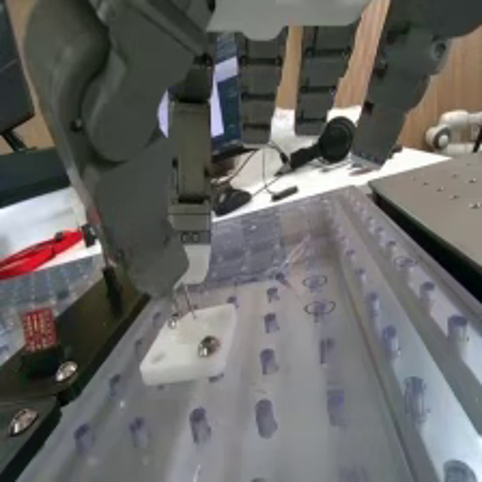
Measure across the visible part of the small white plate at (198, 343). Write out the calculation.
True size ≈ 4.1 cm
Edges: (148, 354), (232, 337)
Apparent size = √((232 − 148)² + (354 − 337)²) = 86 px
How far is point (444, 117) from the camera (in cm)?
211.0
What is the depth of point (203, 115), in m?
0.123
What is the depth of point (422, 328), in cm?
11.9
